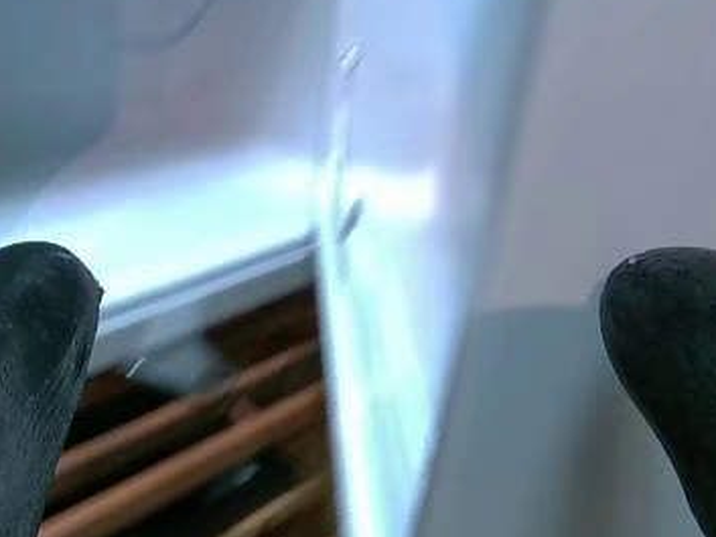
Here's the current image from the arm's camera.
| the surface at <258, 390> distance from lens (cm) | 40 |
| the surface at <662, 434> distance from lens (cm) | 10 |
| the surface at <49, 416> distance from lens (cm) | 8 |
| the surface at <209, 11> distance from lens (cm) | 55 |
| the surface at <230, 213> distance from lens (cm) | 47 |
